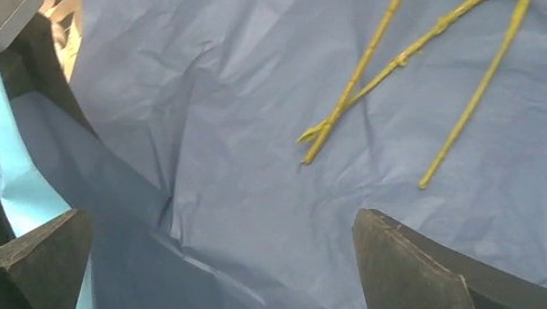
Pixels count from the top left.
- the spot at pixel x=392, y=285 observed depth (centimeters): 11.7
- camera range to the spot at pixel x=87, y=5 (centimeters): 55.1
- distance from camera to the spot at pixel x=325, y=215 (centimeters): 33.6
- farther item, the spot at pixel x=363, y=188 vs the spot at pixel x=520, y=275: spot at pixel x=363, y=188
